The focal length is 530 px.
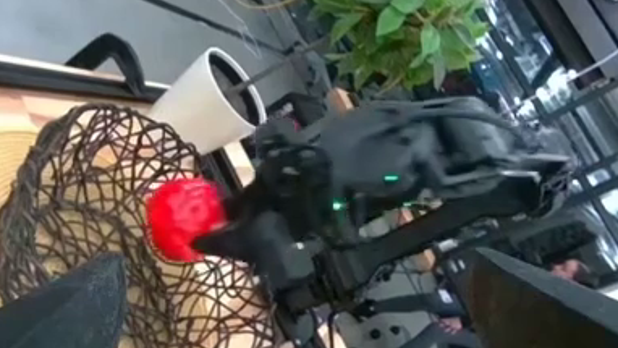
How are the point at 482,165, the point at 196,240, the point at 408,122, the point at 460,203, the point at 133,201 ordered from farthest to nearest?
the point at 460,203 > the point at 133,201 > the point at 196,240 > the point at 482,165 > the point at 408,122

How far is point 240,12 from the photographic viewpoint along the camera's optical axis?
15.757 feet

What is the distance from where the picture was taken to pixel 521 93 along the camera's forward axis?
4717 mm

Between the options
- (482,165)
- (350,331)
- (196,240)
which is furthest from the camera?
(350,331)

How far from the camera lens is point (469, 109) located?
1.493 feet

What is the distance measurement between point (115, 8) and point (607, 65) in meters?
3.87

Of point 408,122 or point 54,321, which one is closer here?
point 54,321

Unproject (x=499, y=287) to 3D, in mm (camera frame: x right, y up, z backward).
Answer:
(33, -20, -96)

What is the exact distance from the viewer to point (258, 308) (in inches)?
23.25

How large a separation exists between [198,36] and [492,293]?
3.80 m

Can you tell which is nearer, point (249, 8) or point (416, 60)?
point (416, 60)

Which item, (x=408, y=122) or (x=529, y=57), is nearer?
(x=408, y=122)

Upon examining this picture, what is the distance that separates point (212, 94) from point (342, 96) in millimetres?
1526

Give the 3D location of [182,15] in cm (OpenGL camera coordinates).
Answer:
(-89.0, 110.4, -358.9)

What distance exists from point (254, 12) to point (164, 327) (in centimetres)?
482.5

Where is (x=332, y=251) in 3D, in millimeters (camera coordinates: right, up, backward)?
(31, -111, -758)

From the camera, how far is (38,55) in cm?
202.6

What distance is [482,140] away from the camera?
1.451 feet

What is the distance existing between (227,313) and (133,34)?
2607 millimetres

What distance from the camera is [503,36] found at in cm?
465.8

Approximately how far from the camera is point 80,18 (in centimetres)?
243.5

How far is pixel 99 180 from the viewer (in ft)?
1.79

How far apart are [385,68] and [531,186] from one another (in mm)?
216
